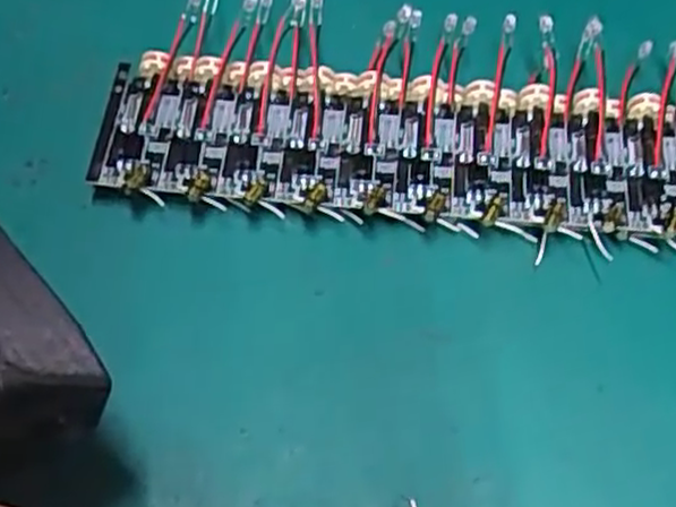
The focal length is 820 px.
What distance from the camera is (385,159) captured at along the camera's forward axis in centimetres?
22.5

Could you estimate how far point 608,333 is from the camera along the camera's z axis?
0.205 m

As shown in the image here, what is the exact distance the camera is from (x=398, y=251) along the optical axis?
22.0cm

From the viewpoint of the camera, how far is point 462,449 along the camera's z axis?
0.633 ft

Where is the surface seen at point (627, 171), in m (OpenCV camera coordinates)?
(0.080, -0.023, 0.224)

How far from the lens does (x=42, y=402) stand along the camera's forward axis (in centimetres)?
13.7

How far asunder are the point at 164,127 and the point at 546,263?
11.1cm

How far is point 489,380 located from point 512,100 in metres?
0.085

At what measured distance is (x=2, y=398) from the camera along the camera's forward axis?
13.1 cm

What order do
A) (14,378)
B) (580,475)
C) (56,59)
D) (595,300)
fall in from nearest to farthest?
(14,378) < (580,475) < (595,300) < (56,59)

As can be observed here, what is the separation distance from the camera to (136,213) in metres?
0.225

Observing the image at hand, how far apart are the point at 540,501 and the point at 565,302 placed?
0.051 meters

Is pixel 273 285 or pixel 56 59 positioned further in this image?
pixel 56 59

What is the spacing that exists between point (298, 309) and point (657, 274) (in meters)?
0.095

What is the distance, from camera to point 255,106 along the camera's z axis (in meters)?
0.231

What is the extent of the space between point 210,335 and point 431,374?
0.184 ft

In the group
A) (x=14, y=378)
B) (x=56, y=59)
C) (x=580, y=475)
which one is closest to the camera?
(x=14, y=378)

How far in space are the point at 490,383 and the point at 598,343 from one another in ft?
0.096

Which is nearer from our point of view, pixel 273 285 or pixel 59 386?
pixel 59 386

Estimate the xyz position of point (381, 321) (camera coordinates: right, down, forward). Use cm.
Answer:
(1.1, 1.8, 20.8)

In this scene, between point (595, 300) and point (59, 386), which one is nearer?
point (59, 386)

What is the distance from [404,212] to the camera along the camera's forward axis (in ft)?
0.715

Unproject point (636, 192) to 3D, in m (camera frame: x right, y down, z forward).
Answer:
(0.081, -0.016, 0.220)
